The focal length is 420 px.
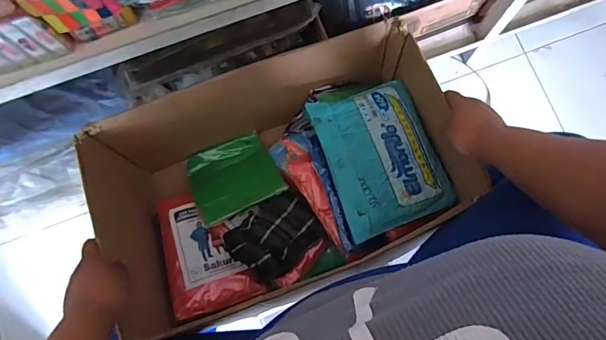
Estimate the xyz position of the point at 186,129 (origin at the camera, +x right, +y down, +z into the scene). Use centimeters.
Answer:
(-20.3, -7.2, 75.7)

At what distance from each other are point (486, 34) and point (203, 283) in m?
0.85

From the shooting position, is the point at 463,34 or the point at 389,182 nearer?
the point at 389,182

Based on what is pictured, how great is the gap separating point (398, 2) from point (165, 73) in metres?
0.49

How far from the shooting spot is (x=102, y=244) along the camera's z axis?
1.908 feet

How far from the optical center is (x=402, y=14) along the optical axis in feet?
2.95

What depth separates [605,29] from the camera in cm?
114.2

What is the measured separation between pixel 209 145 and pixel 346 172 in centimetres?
31.0

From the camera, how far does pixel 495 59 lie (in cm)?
113.6

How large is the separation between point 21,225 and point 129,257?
22.47 inches

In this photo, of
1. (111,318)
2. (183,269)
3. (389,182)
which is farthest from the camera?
(183,269)

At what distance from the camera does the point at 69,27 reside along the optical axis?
51.7cm

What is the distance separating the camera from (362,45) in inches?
26.80

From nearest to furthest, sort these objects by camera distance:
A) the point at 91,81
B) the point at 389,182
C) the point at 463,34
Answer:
1. the point at 389,182
2. the point at 91,81
3. the point at 463,34

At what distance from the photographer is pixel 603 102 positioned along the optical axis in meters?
1.13

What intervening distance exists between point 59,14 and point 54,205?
2.204 feet

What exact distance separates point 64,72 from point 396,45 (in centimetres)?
50.3

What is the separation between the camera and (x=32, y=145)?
0.90 m

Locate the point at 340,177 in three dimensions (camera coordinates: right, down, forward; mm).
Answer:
(59, 11, 639)

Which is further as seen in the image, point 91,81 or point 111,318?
point 91,81

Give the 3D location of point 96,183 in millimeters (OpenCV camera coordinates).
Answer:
(-288, 17, 616)

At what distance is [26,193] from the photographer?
3.162 ft

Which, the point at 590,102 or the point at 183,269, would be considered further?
the point at 590,102
